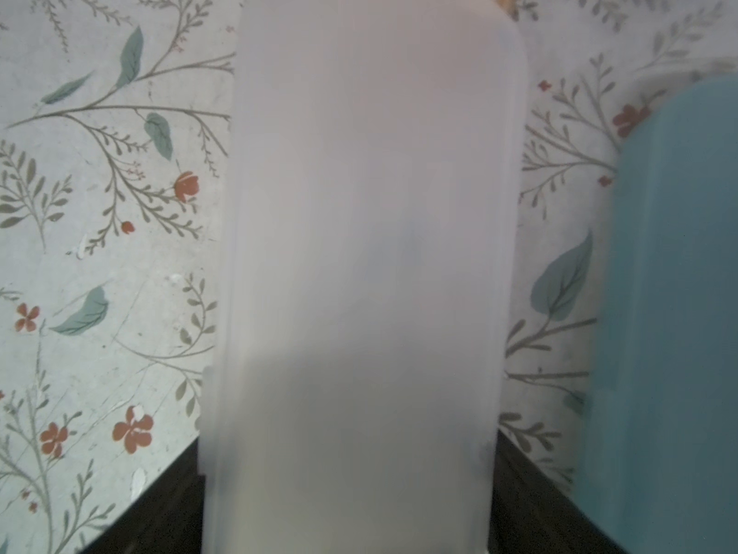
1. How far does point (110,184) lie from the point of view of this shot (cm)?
about 12.9 cm
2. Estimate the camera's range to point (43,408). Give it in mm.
about 121 mm
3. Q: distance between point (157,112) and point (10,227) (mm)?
about 84 mm
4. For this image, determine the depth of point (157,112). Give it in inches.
about 5.1 in
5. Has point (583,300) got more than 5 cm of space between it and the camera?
yes
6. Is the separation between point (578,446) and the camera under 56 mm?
no
